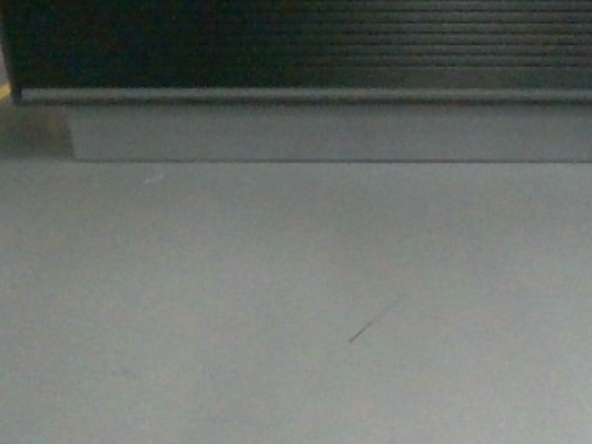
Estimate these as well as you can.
d_depth(pixel (6, 2), pixel (276, 439)) (metres) ... 0.8
camera range to pixel (40, 79) (metres) ... 1.8
viewer distance to pixel (437, 71) (metres) ... 1.7
depth of pixel (581, 16) (metres) ... 1.6
pixel (500, 71) depth (metres) ... 1.7
pixel (498, 46) distance from lens (metres) ... 1.7
